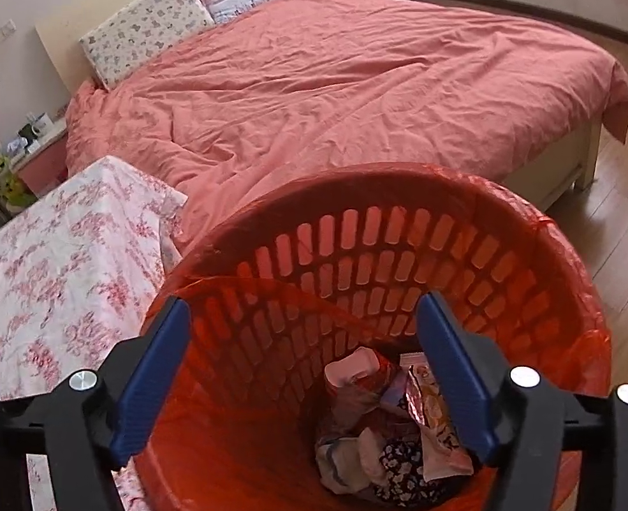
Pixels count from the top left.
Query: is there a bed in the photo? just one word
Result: yes
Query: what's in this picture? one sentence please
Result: a gripper is held over a red plastic basket with some trash-like items at the bottom, in a bedroom with a pink-covered bed behind it.
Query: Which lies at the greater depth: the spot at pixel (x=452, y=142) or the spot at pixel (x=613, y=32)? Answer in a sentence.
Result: The spot at pixel (x=613, y=32) lies farther out.
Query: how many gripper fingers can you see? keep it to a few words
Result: two gripper fingers
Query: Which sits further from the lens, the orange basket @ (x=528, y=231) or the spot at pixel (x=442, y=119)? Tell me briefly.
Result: The spot at pixel (x=442, y=119), by depth.
